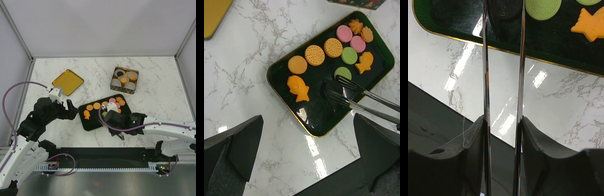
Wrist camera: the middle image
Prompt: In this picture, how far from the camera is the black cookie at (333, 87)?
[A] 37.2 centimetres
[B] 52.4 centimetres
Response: [A] 37.2 centimetres

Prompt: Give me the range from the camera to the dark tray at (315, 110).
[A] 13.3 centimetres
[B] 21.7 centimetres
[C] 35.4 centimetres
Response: [C] 35.4 centimetres

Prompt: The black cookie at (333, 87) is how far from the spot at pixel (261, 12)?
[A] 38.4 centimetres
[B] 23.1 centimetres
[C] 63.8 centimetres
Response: [B] 23.1 centimetres

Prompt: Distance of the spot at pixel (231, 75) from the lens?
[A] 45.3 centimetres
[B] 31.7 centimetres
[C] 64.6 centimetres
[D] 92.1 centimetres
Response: [B] 31.7 centimetres

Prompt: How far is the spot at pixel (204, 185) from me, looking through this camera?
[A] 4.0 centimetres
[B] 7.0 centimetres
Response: [B] 7.0 centimetres

